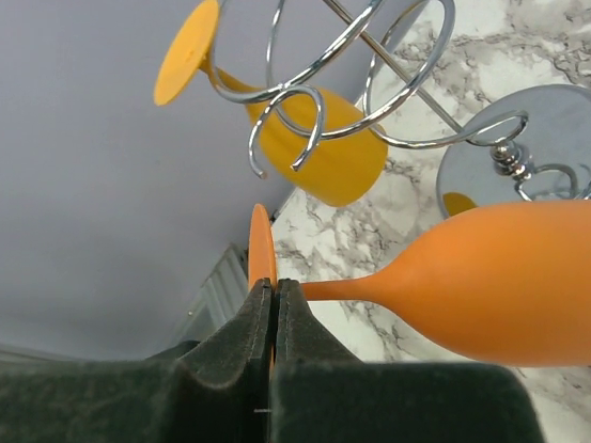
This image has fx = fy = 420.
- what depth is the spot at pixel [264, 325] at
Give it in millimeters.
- About 100 millimeters
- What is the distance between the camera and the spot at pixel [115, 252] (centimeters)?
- About 61.3 centimeters
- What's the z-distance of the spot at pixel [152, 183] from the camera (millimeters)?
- About 582 millimeters
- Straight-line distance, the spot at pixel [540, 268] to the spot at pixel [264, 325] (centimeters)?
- About 8.8 centimeters
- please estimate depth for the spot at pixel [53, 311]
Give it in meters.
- About 0.621 meters
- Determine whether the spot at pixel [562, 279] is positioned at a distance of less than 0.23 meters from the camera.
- Yes
